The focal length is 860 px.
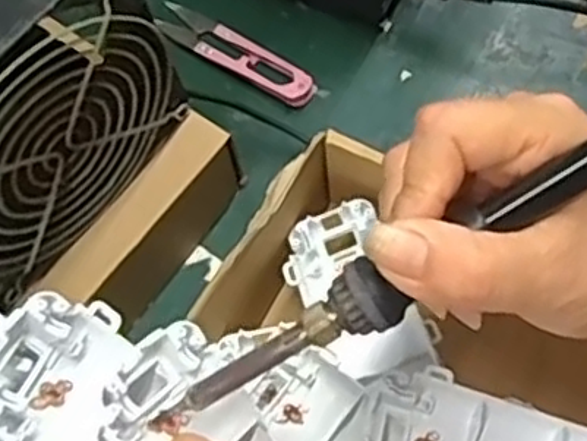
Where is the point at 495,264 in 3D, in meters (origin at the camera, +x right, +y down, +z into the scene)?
(0.058, 0.012, 0.244)

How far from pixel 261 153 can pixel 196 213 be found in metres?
0.05

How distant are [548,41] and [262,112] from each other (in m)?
0.16

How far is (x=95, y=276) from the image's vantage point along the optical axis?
1.233ft

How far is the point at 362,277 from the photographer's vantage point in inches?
10.21

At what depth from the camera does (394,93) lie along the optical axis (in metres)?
0.46

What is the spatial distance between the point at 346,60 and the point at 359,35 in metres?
0.02

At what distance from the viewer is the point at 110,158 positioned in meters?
0.36

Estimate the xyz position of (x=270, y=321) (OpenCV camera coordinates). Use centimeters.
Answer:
(-0.9, 4.3, 38.4)

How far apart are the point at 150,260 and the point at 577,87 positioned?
0.797 ft

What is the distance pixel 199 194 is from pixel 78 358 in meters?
0.16

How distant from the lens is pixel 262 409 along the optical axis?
0.35 meters

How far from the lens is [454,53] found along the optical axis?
1.608 feet

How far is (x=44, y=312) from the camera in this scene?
0.880 ft

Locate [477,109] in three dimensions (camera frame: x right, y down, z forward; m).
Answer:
(0.055, -0.033, 0.251)

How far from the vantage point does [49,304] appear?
0.27m

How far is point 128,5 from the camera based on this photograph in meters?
0.32

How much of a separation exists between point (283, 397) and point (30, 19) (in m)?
0.17
